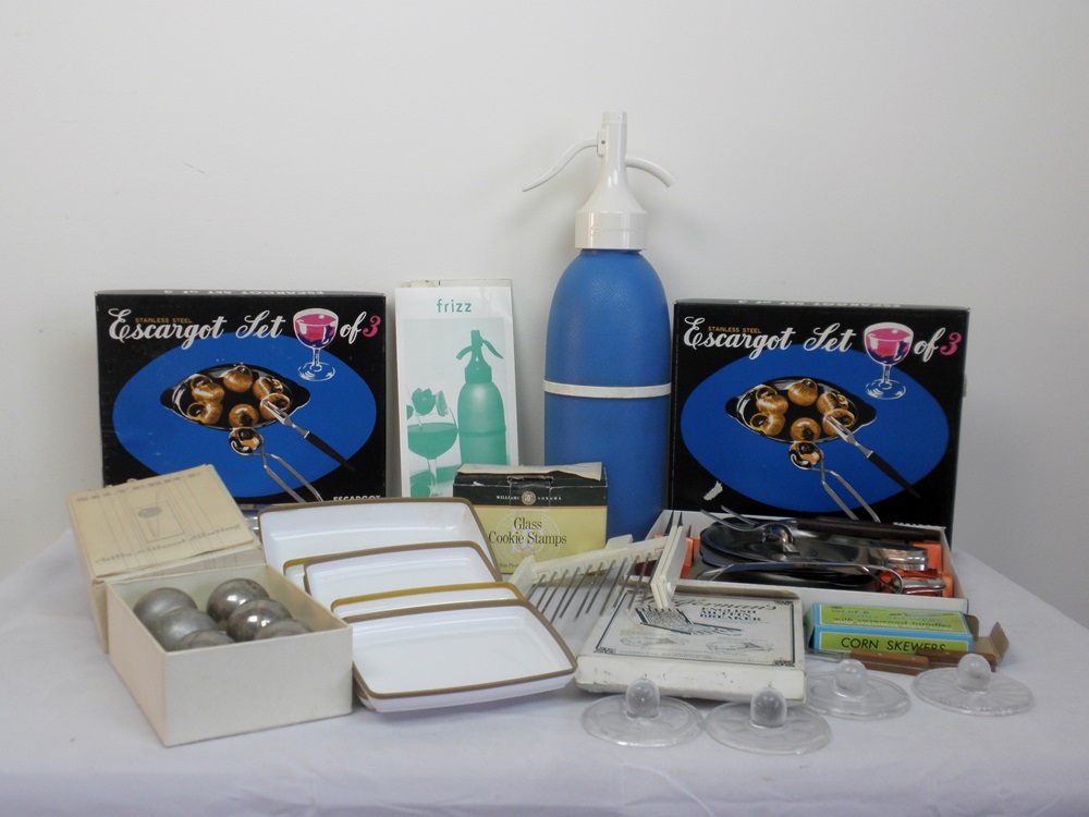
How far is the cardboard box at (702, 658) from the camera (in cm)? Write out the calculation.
Edge pixels: (582, 645), (805, 661)
Physical size ≈ 15.6 cm
Size in the image = sqrt((805 - 582)^2 + (661 - 645)^2) = 224 px
Focal length ≈ 1160 px
Distance from the camera = focal length * physical size / size in the image = 1160 * 15.6 / 224 = 80.8 cm
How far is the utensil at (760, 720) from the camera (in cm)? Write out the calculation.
Edge pixels: (704, 723), (830, 730)
Physical size ≈ 7.4 cm
Size in the image = sqrt((830 - 704)^2 + (730 - 723)^2) = 126 px
Distance from the camera = focal length * physical size / size in the image = 1160 * 7.4 / 126 = 68.1 cm
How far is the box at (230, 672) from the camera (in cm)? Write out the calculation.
Edge pixels: (107, 655), (352, 655)
Physical size ≈ 15.5 cm
Size in the image = 352 - 107 = 245 px
Distance from the camera = focal length * physical size / size in the image = 1160 * 15.5 / 245 = 73.4 cm
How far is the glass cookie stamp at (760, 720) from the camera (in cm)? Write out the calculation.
Edge pixels: (704, 723), (827, 723)
Physical size ≈ 7.2 cm
Size in the image = 827 - 704 = 123 px
Distance from the camera = focal length * physical size / size in the image = 1160 * 7.2 / 123 = 67.9 cm
